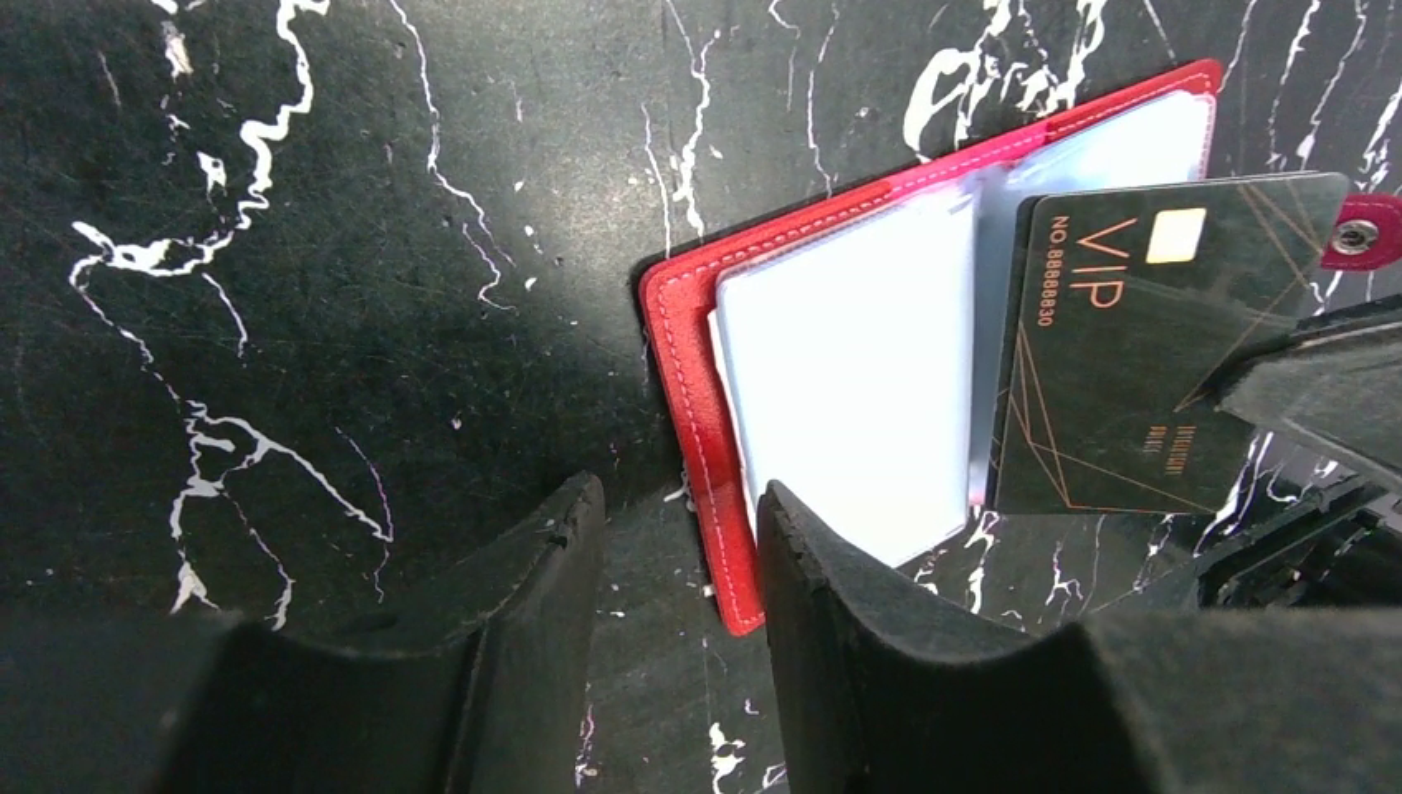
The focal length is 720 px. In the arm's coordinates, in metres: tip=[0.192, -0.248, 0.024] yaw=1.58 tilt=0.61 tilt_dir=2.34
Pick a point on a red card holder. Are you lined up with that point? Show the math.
Red card holder: at (678, 282)
Going straight down, the gripper lands at: (658, 468)
Offset right in the picture ≈ 0.003 m
Offset up in the picture ≈ 0.043 m
Picture right, in the arm's axes = (cos(yaw), sin(yaw)) = (cos(1.58), sin(1.58)) = (-0.009, 1.000)
Picture up, in the arm's axes = (-sin(yaw), cos(yaw)) = (-1.000, -0.009)
Move = offset right × picture right + offset up × picture up = 0.003 × (-0.009, 1.000) + 0.043 × (-1.000, -0.009) = (-0.043, 0.003) m
New position = tip + move = (0.192, -0.248) + (-0.043, 0.003) = (0.149, -0.245) m
Distance to move = √((-0.043)² + 0.003²) = 0.043 m
Lined up (within 0.02 m)? 0.043 ≥ 0.02, so no
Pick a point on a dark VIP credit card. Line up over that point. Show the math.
Dark VIP credit card: at (1161, 285)
Going straight down, the gripper lands at: (658, 468)
Offset right in the picture ≈ 0.097 m
Offset up in the picture ≈ 0.039 m
Picture right, in the arm's axes = (cos(yaw), sin(yaw)) = (cos(1.58), sin(1.58)) = (-0.009, 1.000)
Picture up, in the arm's axes = (-sin(yaw), cos(yaw)) = (-1.000, -0.009)
Move = offset right × picture right + offset up × picture up = 0.097 × (-0.009, 1.000) + 0.039 × (-1.000, -0.009) = (-0.040, 0.097) m
New position = tip + move = (0.192, -0.248) + (-0.040, 0.097) = (0.152, -0.151) m
Distance to move = √((-0.040)² + 0.097²) = 0.105 m
Already lined up (within 0.02 m)? 0.105 ≥ 0.02, so no
